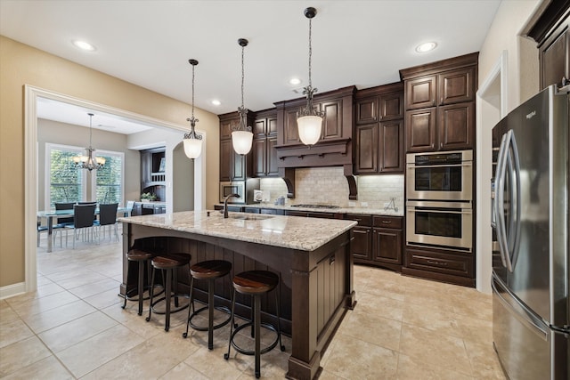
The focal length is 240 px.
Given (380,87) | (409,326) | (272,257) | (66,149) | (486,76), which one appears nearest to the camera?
(272,257)

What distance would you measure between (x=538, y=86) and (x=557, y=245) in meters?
1.34

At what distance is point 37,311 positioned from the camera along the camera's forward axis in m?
2.43

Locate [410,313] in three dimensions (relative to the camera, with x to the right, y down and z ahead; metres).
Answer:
(1.26, 1.25, 2.42)

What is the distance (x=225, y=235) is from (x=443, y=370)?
1803 mm

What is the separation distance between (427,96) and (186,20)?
313 cm

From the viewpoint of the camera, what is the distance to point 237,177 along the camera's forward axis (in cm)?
538

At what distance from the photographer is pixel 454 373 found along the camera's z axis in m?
1.64

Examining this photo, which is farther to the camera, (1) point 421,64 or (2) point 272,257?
(1) point 421,64

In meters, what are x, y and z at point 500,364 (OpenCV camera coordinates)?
(1.51, 1.22, 1.68)

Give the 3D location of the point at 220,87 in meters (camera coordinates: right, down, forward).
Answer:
(-1.10, -1.75, 4.09)

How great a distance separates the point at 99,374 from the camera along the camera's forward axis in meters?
1.61

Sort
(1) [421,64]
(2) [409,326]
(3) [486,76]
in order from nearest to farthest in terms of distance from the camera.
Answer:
(2) [409,326] < (3) [486,76] < (1) [421,64]

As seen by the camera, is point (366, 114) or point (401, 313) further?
point (366, 114)

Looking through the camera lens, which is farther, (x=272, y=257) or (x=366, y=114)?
(x=366, y=114)

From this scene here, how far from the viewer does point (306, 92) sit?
7.46 ft

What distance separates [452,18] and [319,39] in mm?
1326

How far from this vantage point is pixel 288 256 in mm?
1665

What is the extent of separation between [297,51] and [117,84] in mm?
2813

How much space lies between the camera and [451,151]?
3.15 meters

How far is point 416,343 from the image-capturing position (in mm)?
1961

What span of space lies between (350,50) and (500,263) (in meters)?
2.68

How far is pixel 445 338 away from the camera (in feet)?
6.62
